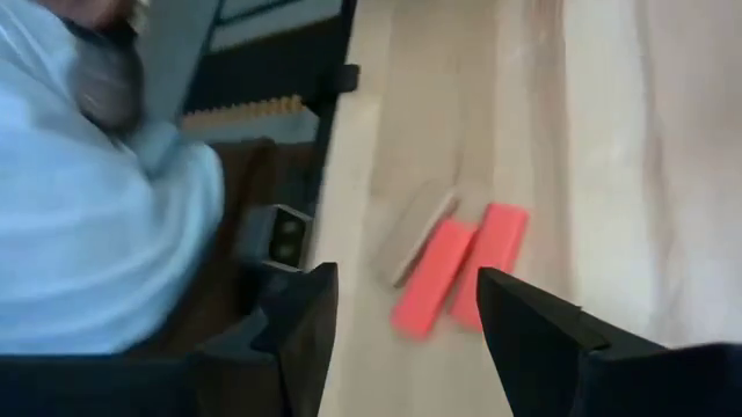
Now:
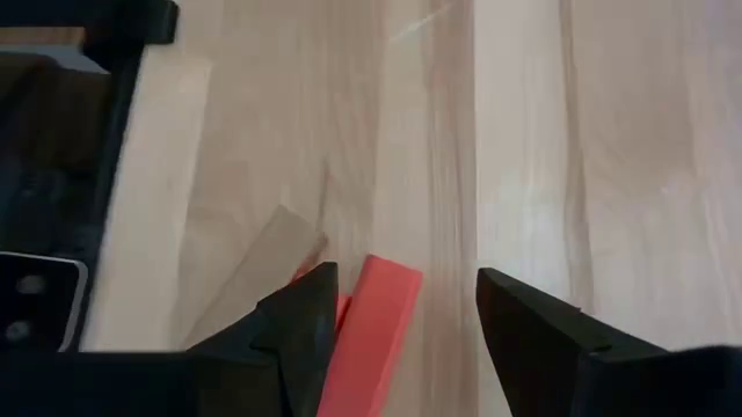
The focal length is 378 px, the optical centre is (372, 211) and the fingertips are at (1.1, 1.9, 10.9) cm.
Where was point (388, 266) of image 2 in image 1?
[503, 208]
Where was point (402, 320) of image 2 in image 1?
[514, 242]
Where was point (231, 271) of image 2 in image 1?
[395, 223]
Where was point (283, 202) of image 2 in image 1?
[429, 176]
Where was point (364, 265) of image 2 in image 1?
[486, 211]
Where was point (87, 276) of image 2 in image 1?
[310, 226]
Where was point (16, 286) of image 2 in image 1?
[282, 227]
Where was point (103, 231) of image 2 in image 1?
[317, 202]
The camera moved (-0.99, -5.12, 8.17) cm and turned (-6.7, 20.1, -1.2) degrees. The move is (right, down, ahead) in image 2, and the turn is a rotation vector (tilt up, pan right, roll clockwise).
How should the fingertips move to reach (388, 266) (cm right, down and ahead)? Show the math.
In image 1: (503, 208)
Lens distortion: small
Without the rotation = (503, 208) rotated by (6.7, -20.1, 1.2) degrees = (366, 166)
Shift in y = 166 − 266 = -100 px
Pixels from centre = 166 − 211 = -45 px
Depth = (focal length × move down − pixels from centre × move ahead) ÷ shift = (378 × (-5.12) − (-45) × 8.17) ÷ (-100) = (-1935.36 − (-367.65)) ÷ (-100) = -1567.71 ÷ (-100) = 15.7 cm
Right of the camera = (x − centre x) × depth ÷ focal length = (388 − 372) × 15.7 ÷ 378 = 0.7 cm
Down from the camera = (y − centre y) × depth ÷ focal length = (266 − 211) × 15.7 ÷ 378 = 2.3 cm
From the fingertips = (right, down, depth) − fingertips = (0.7, 2.3, 15.7) − (1.1, 1.9, 10.9) = (-0.4, 0.4, 4.8) cm
Would closing now pinch that exact spot? no
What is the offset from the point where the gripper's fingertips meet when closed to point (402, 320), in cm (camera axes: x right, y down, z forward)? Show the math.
In image 1: (514, 242)
Lens distortion: small
Without the rotation = (514, 242) rotated by (6.7, -20.1, 1.2) degrees = (375, 198)
Shift in y = 198 − 320 = -122 px
Pixels from centre = 198 − 211 = -13 px
Depth = (focal length × move down − pixels from centre × move ahead) ÷ shift = (378 × (-5.12) − (-13) × 8.17) ÷ (-122) = (-1935.36 − (-106.21)) ÷ (-122) = -1829.15 ÷ (-122) = 15.0 cm
Right of the camera = (x − centre x) × depth ÷ focal length = (402 − 372) × 15.0 ÷ 378 = 1.2 cm
Down from the camera = (y − centre y) × depth ÷ focal length = (320 − 211) × 15.0 ÷ 378 = 4.3 cm
From the fingertips = (right, down, depth) − fingertips = (1.2, 4.3, 15.0) − (1.1, 1.9, 10.9) = (0.1, 2.4, 4.1) cm
Would closing now pinch that exact spot? no
